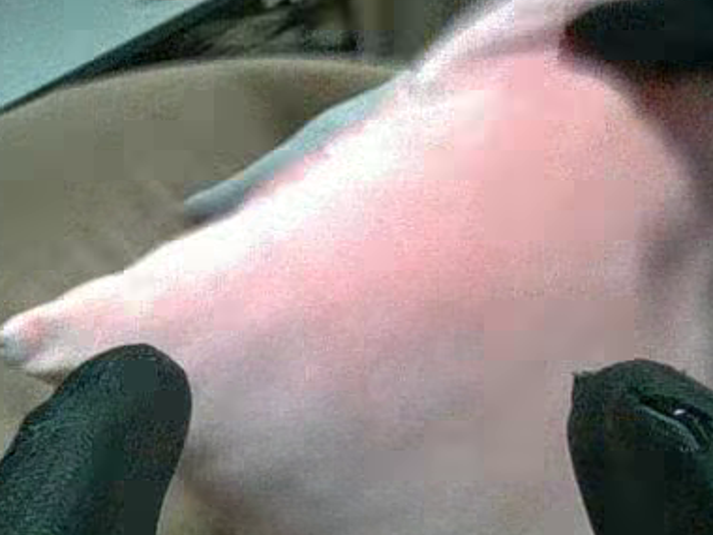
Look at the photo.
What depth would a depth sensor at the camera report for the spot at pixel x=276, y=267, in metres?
0.242 m

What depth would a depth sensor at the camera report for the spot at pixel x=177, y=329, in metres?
0.229 m

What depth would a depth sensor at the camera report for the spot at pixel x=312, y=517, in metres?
0.244 m

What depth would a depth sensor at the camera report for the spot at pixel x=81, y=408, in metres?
0.078 m

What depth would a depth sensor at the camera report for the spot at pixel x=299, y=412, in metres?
0.233 m

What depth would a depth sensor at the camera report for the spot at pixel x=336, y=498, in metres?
0.242 m

